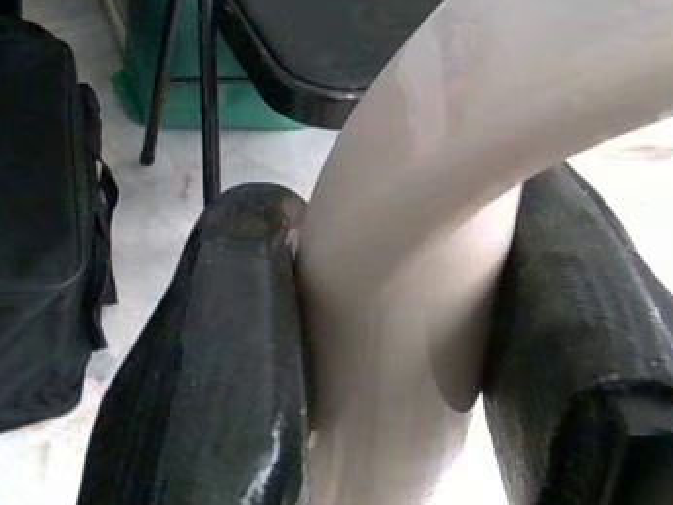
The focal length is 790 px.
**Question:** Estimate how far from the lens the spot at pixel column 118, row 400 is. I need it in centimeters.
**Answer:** approx. 6.3 cm

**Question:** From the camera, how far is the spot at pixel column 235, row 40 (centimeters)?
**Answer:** approx. 85.8 cm

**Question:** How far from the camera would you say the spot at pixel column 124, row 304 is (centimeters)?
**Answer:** approx. 102.4 cm

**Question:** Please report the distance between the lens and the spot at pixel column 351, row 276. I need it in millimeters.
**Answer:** approx. 71 mm

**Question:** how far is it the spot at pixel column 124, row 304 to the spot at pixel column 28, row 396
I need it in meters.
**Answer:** approx. 0.211 m

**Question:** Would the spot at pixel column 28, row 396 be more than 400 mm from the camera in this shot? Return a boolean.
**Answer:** true

